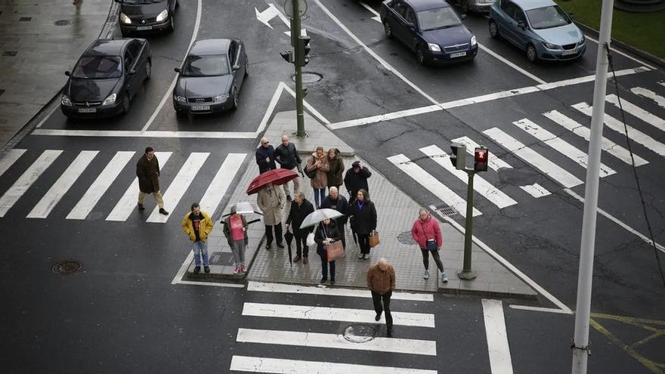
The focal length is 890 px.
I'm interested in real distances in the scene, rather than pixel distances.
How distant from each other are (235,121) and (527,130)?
8250 millimetres

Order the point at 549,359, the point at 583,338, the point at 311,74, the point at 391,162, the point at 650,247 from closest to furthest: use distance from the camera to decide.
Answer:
1. the point at 583,338
2. the point at 549,359
3. the point at 650,247
4. the point at 391,162
5. the point at 311,74

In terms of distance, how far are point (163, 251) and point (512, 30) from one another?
15638mm

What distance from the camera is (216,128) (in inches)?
999

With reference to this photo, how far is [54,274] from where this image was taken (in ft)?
61.2

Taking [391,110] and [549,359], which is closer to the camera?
[549,359]

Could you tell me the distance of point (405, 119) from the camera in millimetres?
25438

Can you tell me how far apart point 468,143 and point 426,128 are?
1.42 m

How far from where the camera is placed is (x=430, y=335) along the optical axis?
53.5ft

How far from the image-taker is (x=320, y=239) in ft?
57.5

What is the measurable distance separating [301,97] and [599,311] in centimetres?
1028

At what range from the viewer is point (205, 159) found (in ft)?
77.2

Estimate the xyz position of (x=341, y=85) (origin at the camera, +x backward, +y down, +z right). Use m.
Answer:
(-27.78, -3.15, 0.27)

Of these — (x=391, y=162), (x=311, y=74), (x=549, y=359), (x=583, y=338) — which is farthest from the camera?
(x=311, y=74)

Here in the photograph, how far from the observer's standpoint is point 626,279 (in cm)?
1795

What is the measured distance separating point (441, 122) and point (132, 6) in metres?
13.1

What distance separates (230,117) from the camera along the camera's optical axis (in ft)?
85.0

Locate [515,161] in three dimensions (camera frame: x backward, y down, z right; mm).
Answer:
(-23078, -663, 4729)

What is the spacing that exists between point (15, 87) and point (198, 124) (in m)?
7.00

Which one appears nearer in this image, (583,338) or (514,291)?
(583,338)

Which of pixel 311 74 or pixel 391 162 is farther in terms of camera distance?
pixel 311 74

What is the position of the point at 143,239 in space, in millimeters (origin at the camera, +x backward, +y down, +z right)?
(-19891, 1160, -4211)

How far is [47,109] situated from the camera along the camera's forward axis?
1068 inches
